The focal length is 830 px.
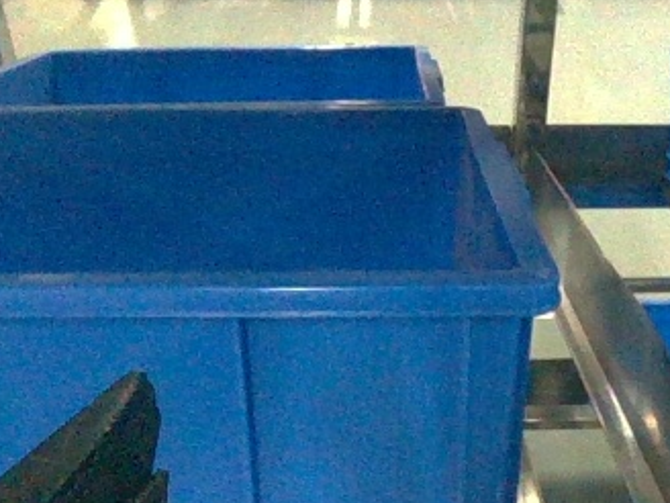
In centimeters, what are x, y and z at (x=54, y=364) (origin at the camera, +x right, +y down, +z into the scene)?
(-12.1, 4.9, 38.0)

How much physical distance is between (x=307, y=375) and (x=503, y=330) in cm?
8.8

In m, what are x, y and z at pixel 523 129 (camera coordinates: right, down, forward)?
(0.232, -0.149, 0.991)

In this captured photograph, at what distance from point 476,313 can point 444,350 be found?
0.027 meters

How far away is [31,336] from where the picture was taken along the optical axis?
1.225 ft

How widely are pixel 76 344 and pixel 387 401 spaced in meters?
0.137

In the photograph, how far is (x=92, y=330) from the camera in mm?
370

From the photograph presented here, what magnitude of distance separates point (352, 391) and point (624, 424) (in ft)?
0.956

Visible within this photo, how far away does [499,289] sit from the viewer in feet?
1.110

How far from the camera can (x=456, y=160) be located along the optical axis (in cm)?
64.2

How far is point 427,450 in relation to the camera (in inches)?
15.17

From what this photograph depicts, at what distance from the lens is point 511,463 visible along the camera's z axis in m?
0.392

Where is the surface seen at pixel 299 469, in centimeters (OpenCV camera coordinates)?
(-1.6, 10.1, 39.7)

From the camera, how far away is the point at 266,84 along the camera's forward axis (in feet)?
3.086

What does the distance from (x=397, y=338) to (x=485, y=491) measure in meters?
0.095

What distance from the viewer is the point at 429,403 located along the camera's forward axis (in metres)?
0.373

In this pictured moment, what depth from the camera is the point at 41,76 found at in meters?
0.973

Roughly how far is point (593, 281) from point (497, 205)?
0.278 meters
